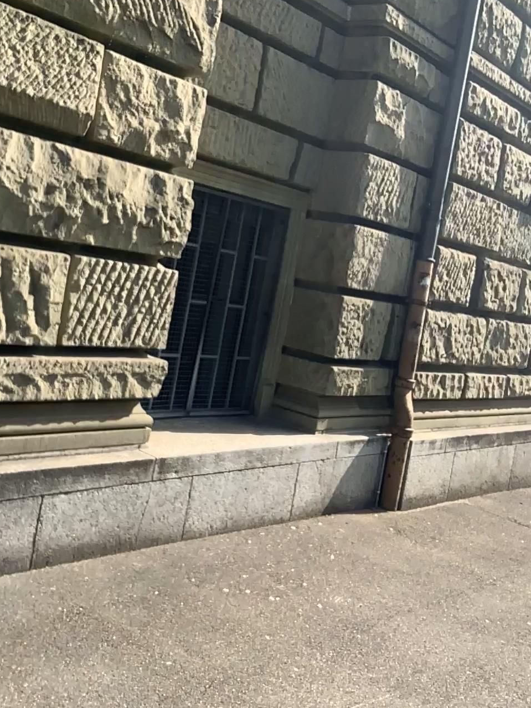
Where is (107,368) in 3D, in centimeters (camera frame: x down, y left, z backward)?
(7, 82, -461)

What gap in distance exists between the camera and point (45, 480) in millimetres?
4293

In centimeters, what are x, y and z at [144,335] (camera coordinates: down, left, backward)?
(-10, 65, -481)

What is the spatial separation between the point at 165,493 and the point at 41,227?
166 centimetres

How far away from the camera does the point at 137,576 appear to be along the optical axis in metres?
4.45

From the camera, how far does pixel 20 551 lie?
4237 millimetres

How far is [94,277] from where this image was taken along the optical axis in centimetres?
442

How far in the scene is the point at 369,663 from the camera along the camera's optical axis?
4.14m

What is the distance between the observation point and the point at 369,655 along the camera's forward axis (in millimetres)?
4229

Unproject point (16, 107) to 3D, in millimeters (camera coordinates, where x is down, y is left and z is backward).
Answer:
(-1093, 1106, -3851)

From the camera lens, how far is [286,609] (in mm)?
4500

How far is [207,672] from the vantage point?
144 inches

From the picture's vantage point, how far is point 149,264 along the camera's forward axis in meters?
4.75
